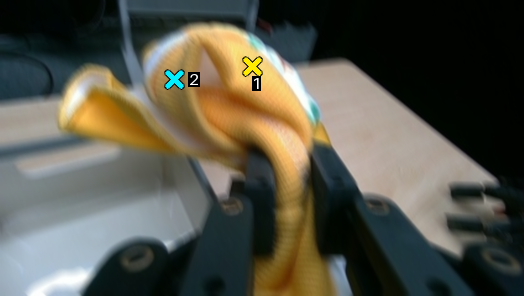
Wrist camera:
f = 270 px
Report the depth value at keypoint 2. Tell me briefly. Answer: 9.0 cm.
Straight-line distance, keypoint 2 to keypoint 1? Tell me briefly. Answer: That's roughly 2.6 cm.
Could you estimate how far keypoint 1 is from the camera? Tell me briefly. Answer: The camera is 9.0 cm from keypoint 1.
